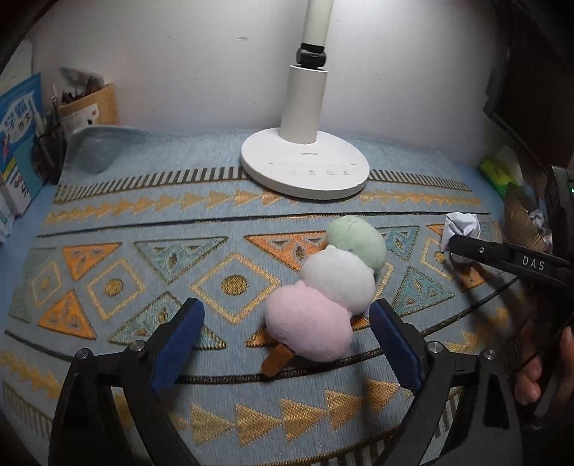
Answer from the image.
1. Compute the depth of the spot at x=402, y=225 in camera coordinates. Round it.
around 0.21 meters
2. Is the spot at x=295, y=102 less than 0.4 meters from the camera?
yes
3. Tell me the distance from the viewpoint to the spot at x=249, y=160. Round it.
around 0.22 meters
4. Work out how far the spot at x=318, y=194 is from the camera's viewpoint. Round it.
around 0.20 meters
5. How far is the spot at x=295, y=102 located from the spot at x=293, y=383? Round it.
around 0.27 meters
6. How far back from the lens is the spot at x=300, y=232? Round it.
around 0.19 meters
